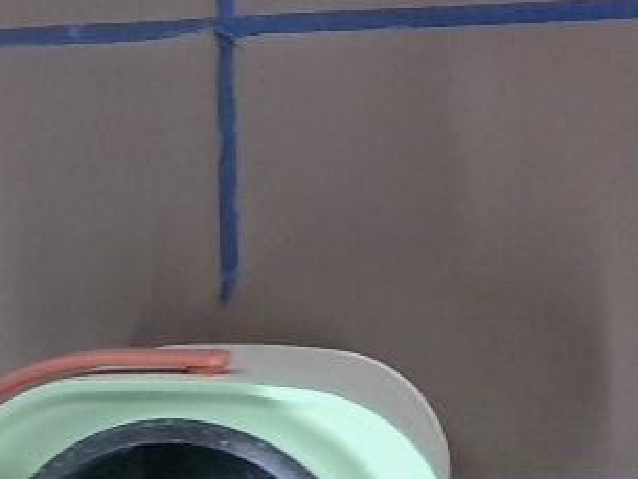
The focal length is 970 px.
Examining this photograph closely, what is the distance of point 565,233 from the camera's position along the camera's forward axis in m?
0.473

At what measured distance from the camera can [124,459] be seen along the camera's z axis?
41.4cm

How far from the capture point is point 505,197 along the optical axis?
1.565 ft

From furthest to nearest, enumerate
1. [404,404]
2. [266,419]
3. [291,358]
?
[291,358]
[404,404]
[266,419]

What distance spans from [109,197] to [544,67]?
230 millimetres

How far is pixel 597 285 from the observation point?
471 millimetres

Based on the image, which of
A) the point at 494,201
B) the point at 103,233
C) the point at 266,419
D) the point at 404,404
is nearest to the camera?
the point at 266,419

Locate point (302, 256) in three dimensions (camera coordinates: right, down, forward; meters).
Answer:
(-0.008, 0.009, 0.493)

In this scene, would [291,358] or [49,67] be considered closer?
[291,358]

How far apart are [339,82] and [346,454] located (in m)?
0.226

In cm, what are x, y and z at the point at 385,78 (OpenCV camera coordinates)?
(3.4, -8.0, 48.5)

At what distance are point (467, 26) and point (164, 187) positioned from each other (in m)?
0.173

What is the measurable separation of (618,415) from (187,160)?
0.253 m

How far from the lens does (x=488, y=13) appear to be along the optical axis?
1.563ft

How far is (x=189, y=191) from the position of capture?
501 mm

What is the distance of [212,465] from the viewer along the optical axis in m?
0.444

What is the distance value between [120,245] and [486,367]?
19.8 cm

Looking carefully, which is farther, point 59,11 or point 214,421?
point 59,11

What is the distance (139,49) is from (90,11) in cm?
3.1

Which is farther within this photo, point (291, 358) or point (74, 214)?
point (74, 214)

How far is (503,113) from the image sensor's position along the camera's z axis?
0.476 metres

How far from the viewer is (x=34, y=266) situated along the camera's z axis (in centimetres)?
51.4

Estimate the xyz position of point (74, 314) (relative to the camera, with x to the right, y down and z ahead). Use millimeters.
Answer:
(-127, 40, 512)
